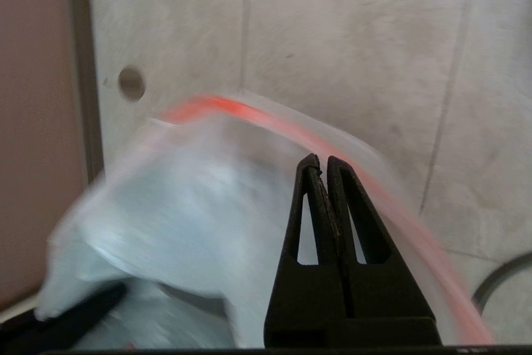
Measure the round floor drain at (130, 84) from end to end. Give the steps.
Actual size ≈ 6.2 cm
Endpoints: (125, 67), (136, 100)
Size in pixels = √((136 - 125)² + (100 - 67)²) = 35 px
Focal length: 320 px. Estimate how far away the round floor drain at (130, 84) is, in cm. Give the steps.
Distance = focal length · actual size / size in pixels = 320 · 6.2 / 35 = 56.7 cm
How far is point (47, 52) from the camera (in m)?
0.521
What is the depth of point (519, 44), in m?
0.387
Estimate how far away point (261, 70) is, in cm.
50.0
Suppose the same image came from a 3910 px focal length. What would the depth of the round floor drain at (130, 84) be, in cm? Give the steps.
Distance = focal length · actual size / size in pixels = 3910 · 6.2 / 35 = 692.6 cm
